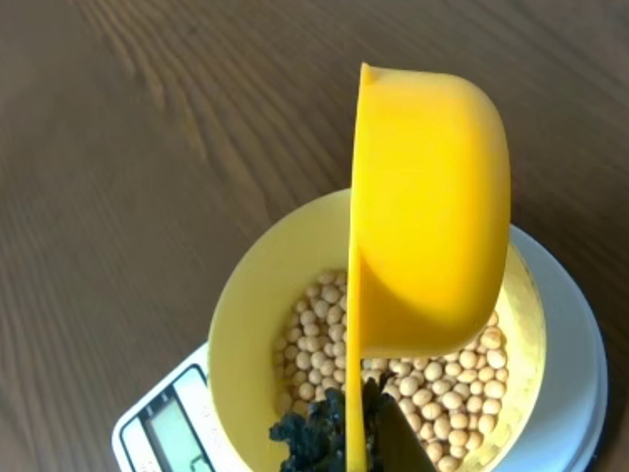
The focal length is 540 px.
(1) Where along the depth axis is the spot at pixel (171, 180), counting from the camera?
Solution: 375 mm
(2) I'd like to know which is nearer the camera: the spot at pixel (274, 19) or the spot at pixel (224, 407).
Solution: the spot at pixel (224, 407)
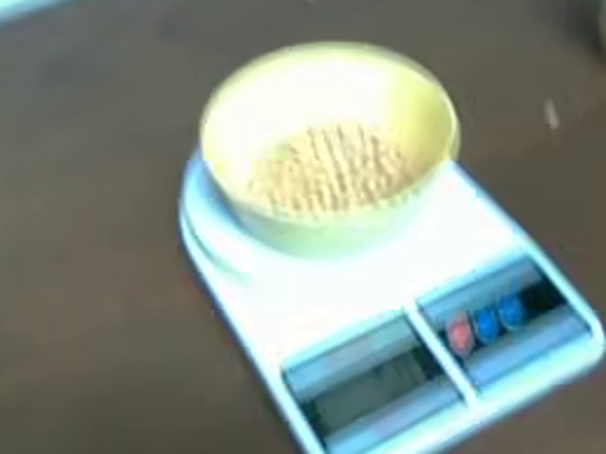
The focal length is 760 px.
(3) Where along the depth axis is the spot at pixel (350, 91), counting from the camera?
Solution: 406 mm
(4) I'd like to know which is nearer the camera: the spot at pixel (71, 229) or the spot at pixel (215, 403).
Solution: the spot at pixel (215, 403)
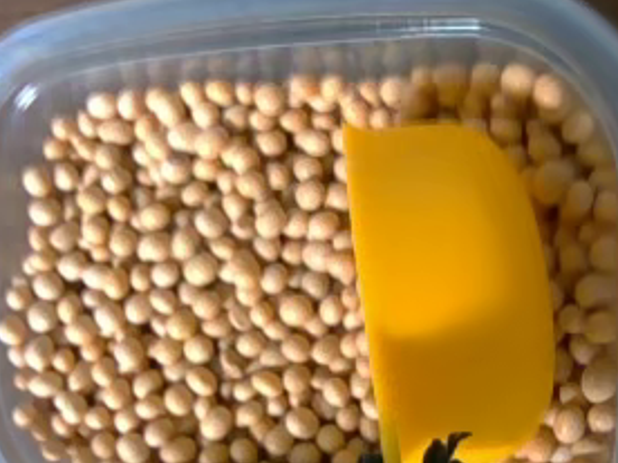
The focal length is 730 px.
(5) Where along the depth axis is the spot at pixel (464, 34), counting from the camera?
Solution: 126 mm
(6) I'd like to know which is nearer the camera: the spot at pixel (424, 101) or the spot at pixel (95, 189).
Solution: the spot at pixel (424, 101)
